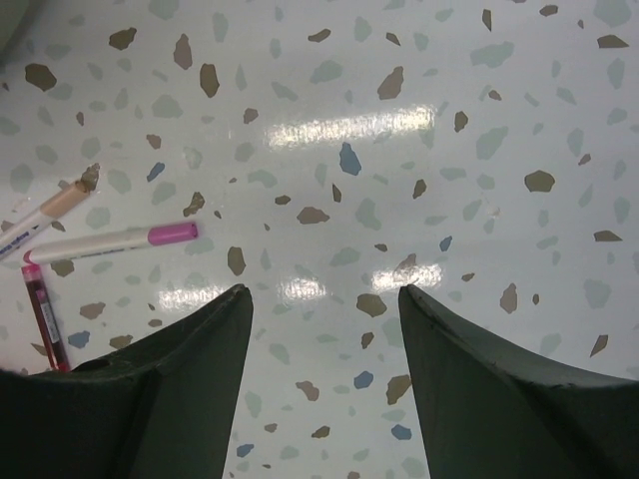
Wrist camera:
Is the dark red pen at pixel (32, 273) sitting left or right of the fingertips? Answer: Left
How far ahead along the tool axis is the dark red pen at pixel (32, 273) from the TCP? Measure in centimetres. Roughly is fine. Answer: 8 centimetres
